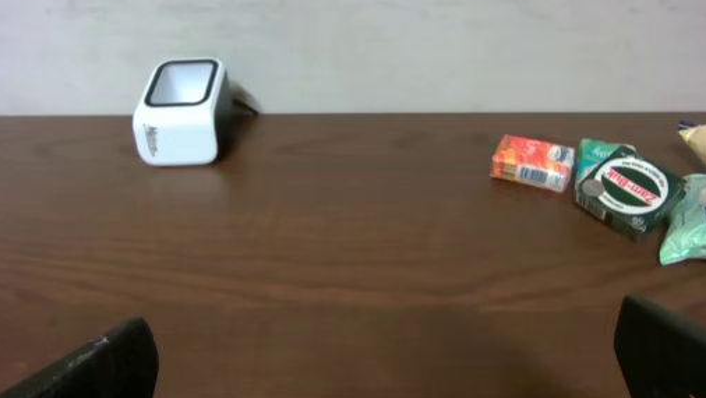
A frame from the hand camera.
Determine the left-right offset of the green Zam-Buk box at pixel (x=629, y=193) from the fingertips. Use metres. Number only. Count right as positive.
0.215
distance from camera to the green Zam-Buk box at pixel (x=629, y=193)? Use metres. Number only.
0.379
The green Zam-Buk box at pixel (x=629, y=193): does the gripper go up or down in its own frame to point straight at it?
down
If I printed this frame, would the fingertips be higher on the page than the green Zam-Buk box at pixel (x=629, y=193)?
no
